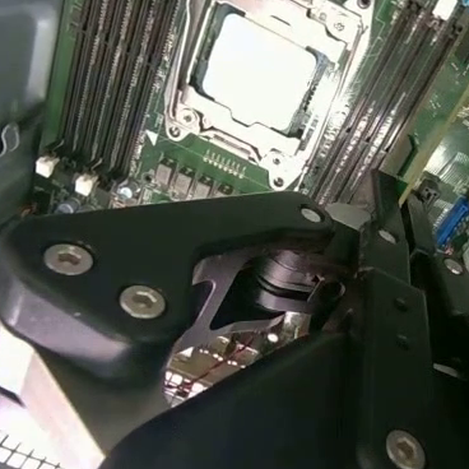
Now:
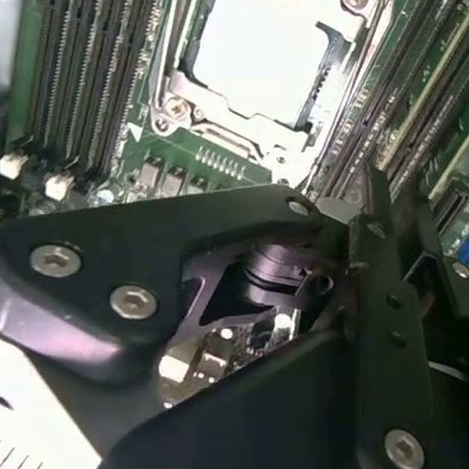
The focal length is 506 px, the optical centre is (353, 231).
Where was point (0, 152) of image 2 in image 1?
[34, 155]
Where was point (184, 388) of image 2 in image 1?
[191, 361]
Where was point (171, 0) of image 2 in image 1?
[184, 27]
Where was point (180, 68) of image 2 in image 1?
[191, 83]
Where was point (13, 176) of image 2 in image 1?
[47, 175]
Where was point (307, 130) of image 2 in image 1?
[299, 136]
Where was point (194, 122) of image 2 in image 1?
[202, 129]
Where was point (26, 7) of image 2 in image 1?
[61, 32]
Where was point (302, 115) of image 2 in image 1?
[295, 123]
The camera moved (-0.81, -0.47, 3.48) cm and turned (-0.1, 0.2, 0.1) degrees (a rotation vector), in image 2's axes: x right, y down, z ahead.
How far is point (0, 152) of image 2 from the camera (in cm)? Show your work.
In image 1: (34, 155)
Lens distortion: too large to triangulate
Estimated depth ≈ 22.3 cm
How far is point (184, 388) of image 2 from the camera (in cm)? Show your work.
In image 1: (191, 361)
Lens distortion: small
Without the rotation = (191, 361) rotated by (0.1, -0.2, -0.1) degrees = (189, 360)
Disparity in y = 360 - 388 = -28 px
Pixels from centre = 360 - 231 = 129 px
Depth = (focal length * move down - pixels from centre * move ahead) / disparity = (506 * (-0.47) - 129 * 3.48) / (-28) = (-237.82 - 448.92) / (-28) = -686.74 / (-28) = 24.5 cm
